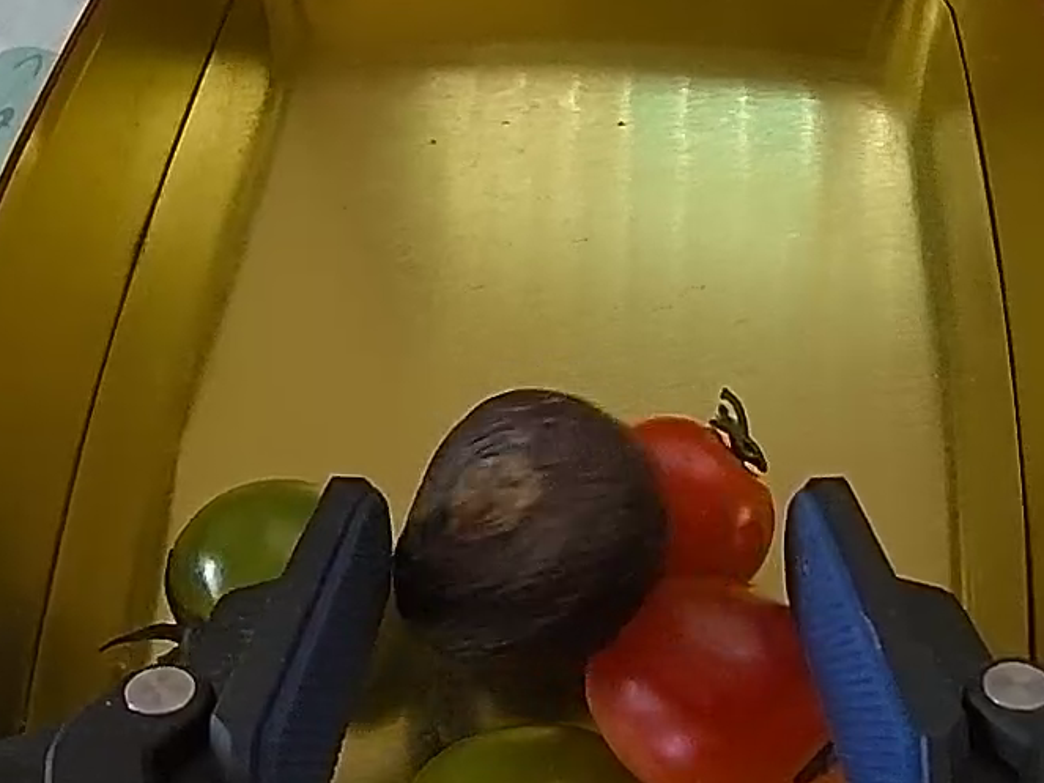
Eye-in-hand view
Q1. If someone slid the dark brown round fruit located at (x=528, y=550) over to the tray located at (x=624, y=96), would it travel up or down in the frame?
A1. up

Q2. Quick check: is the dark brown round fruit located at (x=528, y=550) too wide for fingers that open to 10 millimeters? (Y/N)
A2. Y

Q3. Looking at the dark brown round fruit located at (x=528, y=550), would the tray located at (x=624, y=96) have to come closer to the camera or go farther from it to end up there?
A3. closer

